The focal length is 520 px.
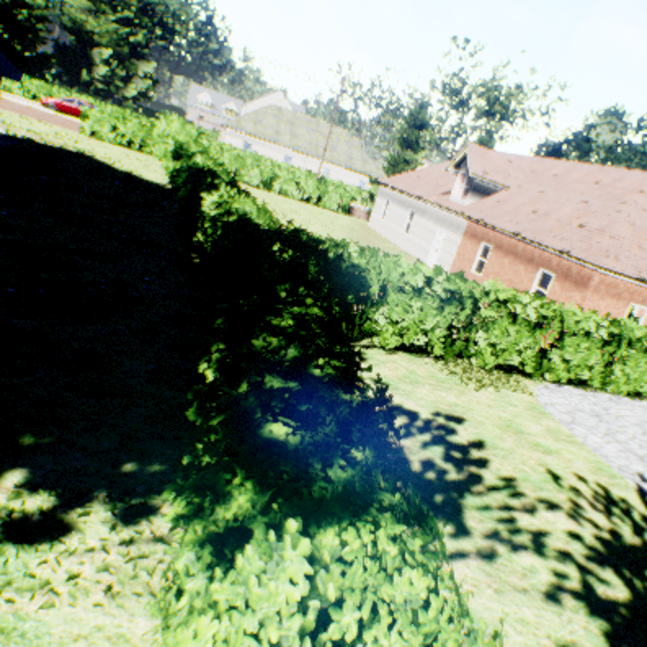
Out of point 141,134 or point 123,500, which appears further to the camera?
point 141,134

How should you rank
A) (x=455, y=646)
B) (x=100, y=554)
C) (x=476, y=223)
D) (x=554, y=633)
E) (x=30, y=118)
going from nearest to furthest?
1. (x=455, y=646)
2. (x=100, y=554)
3. (x=554, y=633)
4. (x=476, y=223)
5. (x=30, y=118)

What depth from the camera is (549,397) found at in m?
13.2

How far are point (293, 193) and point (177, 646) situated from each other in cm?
4160

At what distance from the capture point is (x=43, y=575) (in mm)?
4611

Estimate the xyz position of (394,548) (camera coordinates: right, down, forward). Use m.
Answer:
(0.37, 1.15, 2.61)

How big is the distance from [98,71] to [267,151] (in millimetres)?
30917

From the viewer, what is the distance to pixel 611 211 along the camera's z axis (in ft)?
67.5

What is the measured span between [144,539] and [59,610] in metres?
0.99

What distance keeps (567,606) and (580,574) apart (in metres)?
0.82

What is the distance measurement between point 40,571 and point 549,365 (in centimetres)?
1308

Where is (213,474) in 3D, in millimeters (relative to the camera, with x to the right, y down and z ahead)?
(-578, 817, 2869)

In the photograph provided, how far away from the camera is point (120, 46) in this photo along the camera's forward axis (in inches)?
3150

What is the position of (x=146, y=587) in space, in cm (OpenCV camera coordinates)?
(-153, 233, 473)

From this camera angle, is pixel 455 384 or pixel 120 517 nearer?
pixel 120 517

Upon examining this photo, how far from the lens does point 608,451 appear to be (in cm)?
1071

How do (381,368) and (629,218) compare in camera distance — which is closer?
(381,368)

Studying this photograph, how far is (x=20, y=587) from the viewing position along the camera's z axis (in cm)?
446

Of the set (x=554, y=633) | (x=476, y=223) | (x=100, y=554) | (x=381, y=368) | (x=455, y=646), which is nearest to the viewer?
(x=455, y=646)

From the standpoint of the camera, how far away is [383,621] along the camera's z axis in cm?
227

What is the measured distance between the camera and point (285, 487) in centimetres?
303

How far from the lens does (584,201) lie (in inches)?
885

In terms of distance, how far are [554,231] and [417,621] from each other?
21.4 metres
